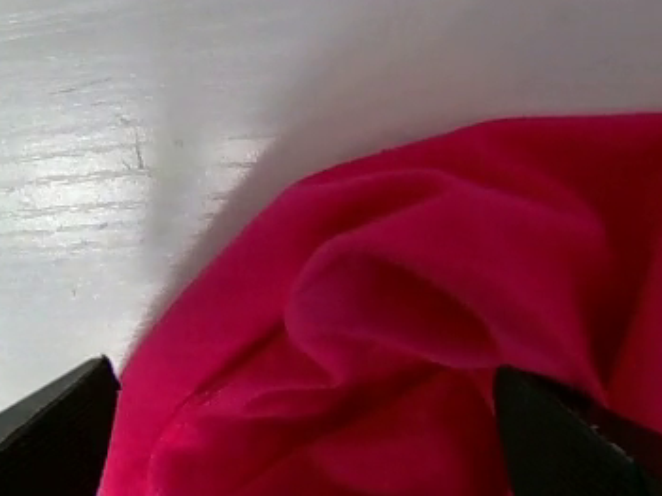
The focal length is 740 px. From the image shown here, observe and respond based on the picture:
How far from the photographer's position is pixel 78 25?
12.7cm

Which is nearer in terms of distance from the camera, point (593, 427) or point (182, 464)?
point (593, 427)

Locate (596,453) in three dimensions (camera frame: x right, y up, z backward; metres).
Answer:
(0.035, -0.027, -0.096)

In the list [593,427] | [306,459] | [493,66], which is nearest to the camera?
[593,427]

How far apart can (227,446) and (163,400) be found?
19 millimetres

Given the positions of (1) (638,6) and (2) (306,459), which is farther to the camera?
(2) (306,459)

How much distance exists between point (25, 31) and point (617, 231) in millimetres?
112

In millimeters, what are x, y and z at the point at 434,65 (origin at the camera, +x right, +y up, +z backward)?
(18, 31, -129)

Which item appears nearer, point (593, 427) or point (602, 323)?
point (593, 427)

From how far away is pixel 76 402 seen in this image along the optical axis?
12.2 centimetres

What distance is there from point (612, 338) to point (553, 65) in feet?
0.170

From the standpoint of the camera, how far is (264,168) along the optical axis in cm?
14.2

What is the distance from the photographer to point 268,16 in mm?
125

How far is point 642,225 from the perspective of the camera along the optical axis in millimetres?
136

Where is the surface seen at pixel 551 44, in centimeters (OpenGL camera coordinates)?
(3.7, 3.4, -12.6)

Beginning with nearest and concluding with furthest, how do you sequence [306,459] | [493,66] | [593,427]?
[593,427] < [493,66] < [306,459]

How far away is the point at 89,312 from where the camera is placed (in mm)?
166

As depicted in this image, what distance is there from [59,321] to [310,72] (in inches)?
3.35

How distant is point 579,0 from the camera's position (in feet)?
0.398

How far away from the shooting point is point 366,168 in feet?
0.452

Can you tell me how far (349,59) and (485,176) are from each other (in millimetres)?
32

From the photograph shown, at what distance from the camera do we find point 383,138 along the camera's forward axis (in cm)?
13.7

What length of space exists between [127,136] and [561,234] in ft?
0.271
